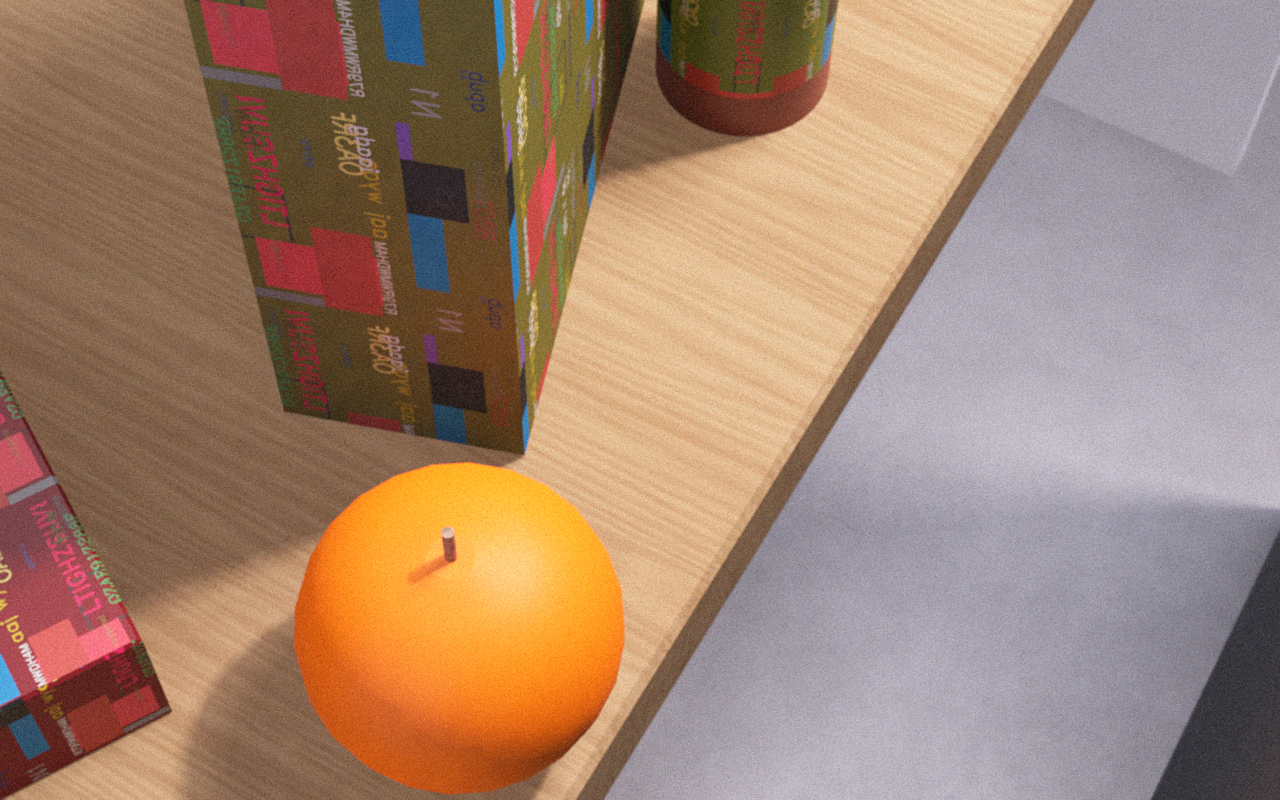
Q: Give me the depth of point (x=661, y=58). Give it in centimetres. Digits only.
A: 55.5
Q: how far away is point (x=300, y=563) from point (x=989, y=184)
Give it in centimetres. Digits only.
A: 87.2
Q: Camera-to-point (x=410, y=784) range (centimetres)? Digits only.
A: 44.3
